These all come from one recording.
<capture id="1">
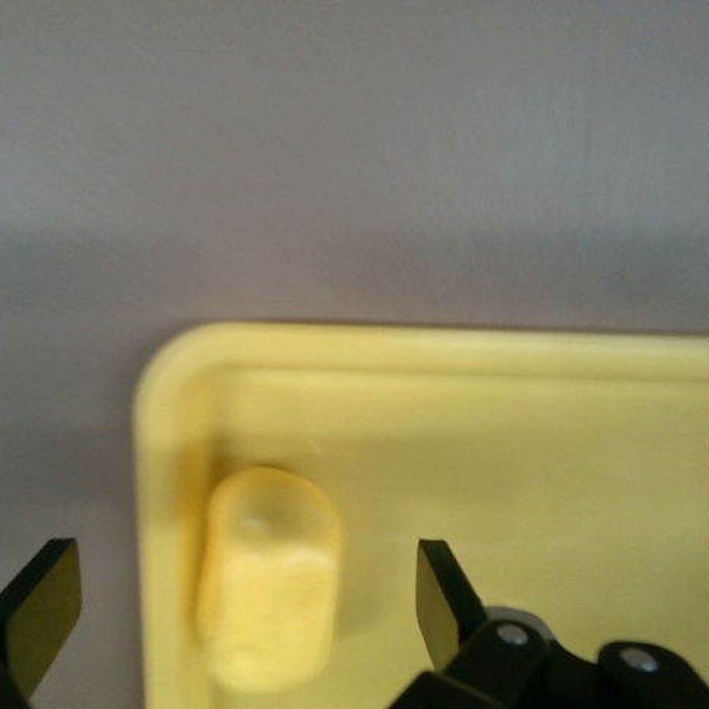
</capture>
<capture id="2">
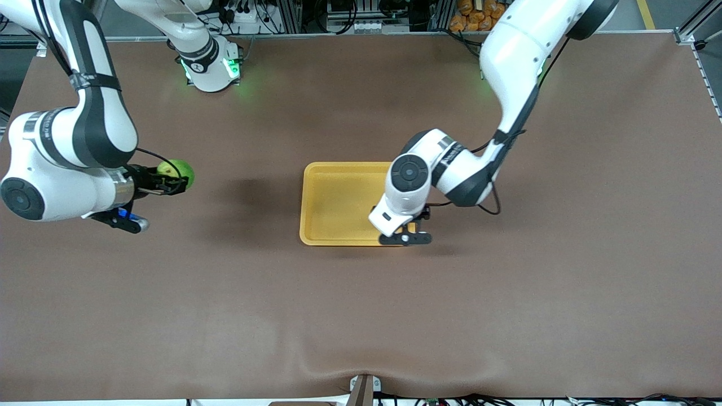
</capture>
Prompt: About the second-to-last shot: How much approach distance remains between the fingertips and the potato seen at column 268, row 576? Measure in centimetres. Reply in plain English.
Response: That'd be 5.5 cm.

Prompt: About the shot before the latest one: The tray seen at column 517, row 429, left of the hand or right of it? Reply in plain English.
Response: I'm going with right.

